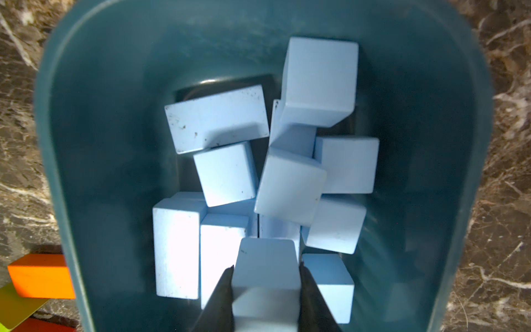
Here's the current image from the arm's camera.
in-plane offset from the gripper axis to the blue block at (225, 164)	left 0.022 meters / up 0.044 meters
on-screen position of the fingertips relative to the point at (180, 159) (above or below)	below
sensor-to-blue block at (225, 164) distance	0.104 meters
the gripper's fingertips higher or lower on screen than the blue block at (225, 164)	lower
